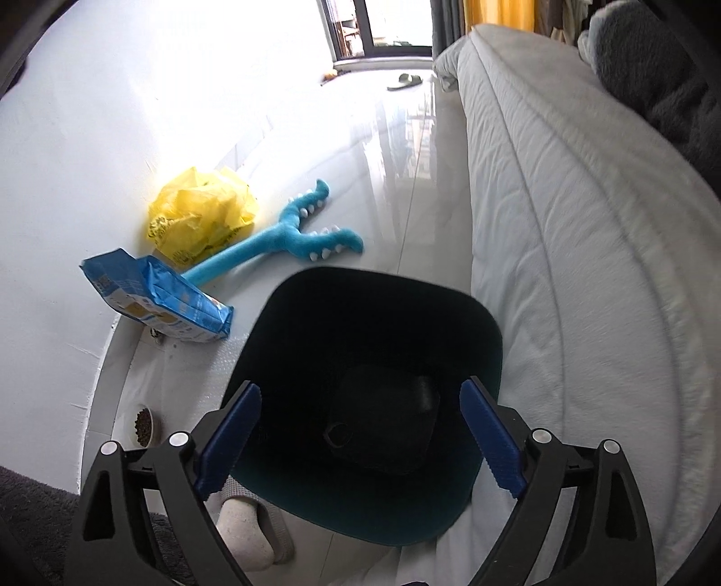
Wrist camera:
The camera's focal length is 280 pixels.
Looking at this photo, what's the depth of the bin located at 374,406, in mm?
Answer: About 438 mm.
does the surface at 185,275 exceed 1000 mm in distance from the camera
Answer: no
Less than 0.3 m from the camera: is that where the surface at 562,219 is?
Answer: yes
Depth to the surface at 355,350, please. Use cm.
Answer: About 42.5 cm.
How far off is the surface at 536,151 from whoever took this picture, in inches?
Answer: 6.1 in.
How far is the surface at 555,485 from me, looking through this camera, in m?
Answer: Roughly 0.046 m.
